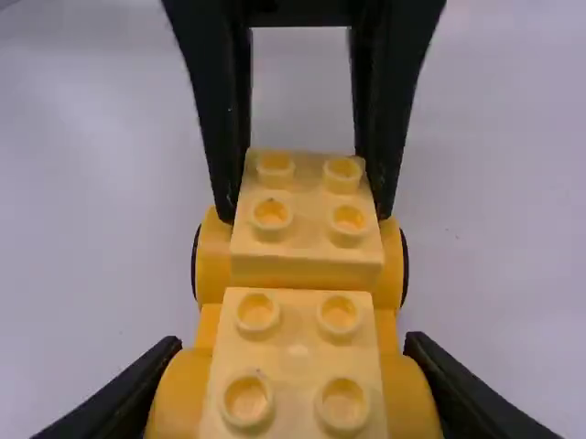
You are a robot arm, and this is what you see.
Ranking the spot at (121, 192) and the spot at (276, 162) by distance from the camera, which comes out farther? The spot at (121, 192)
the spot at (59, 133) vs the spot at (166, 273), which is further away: The spot at (59, 133)
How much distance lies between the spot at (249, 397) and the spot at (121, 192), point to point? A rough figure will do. 123 millimetres
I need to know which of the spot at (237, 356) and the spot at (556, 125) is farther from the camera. The spot at (556, 125)
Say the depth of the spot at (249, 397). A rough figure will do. 63 millimetres
